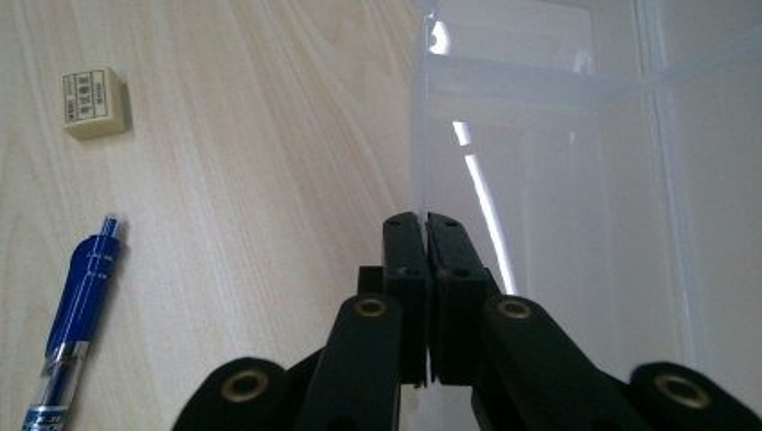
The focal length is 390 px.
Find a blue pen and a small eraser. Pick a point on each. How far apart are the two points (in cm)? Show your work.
Blue pen: pixel (94, 257), depth ~ 16.2 cm
Small eraser: pixel (94, 110), depth ~ 18.2 cm
Offset across the image ~ 6.9 cm
Depth offset = 18.2 - 16.2 = 2.0 cm
Straight-line distance = sqrt(offset across the image**2 + depth offset**2) = sqrt(6.9**2 + 2.0**2) = 7.2 cm
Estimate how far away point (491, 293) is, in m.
0.08
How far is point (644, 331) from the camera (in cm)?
19.4
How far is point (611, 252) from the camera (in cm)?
20.6
